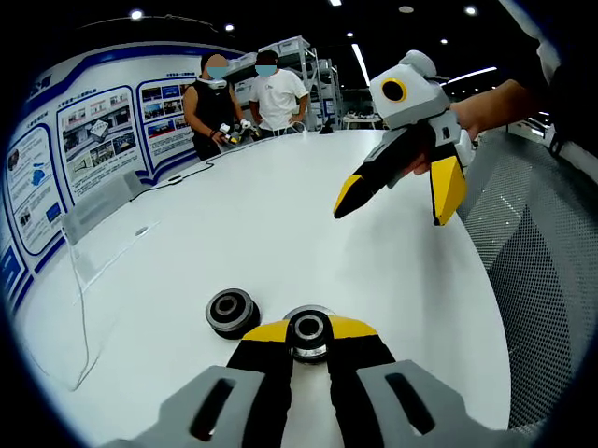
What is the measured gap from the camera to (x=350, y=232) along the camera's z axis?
238 mm

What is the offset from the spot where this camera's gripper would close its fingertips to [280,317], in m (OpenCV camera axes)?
(-0.024, 0.014, 0.034)

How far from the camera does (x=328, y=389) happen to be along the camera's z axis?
9.5 cm

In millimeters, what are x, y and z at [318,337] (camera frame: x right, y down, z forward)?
(8, 68, 111)

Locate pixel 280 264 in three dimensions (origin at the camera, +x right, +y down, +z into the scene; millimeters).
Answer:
(-27, 38, 206)

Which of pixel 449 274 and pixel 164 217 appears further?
pixel 164 217

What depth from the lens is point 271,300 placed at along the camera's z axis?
0.17 metres

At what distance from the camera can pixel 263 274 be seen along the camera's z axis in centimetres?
19.6

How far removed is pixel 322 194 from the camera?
346 mm

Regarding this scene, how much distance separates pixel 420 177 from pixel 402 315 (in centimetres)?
34.7

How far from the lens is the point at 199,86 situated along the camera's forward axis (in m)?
0.98

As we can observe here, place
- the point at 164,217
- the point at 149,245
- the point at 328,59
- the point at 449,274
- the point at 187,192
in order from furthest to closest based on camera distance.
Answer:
the point at 328,59
the point at 187,192
the point at 164,217
the point at 149,245
the point at 449,274

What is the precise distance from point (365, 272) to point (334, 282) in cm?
3.2

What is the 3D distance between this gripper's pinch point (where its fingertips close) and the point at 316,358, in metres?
0.03

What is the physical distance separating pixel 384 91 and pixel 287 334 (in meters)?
0.22

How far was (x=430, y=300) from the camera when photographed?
0.451 ft

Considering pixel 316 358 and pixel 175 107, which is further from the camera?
pixel 175 107

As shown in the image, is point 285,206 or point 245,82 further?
point 245,82

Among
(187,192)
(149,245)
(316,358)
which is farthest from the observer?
(187,192)

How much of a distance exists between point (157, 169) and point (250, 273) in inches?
92.68

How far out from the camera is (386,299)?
0.491ft

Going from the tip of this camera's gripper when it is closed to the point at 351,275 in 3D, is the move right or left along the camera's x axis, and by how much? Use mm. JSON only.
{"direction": "right", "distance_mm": 39}

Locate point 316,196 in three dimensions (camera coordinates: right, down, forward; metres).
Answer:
(0.018, -0.056, 0.341)

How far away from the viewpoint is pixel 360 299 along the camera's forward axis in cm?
15.5

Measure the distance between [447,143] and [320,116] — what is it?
10.528 ft

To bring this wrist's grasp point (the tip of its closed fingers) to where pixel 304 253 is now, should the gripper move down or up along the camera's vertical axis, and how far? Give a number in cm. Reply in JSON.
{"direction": "up", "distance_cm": 3.1}

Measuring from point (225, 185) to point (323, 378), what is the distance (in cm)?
49.8
